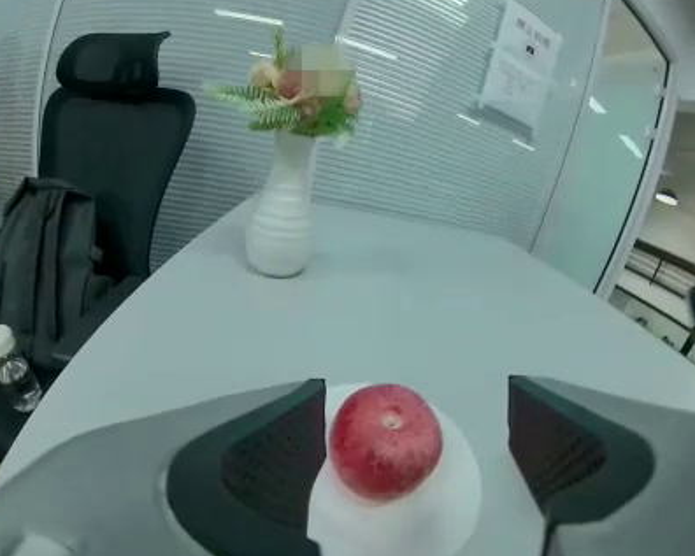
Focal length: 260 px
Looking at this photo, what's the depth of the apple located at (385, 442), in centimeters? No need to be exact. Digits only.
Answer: 14
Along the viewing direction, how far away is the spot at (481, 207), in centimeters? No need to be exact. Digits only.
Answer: 100
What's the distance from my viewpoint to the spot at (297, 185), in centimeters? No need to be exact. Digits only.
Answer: 37
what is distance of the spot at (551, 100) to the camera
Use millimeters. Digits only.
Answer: 781
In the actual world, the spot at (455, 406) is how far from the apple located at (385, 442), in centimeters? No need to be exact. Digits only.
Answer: 13
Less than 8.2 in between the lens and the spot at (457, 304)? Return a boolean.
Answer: false
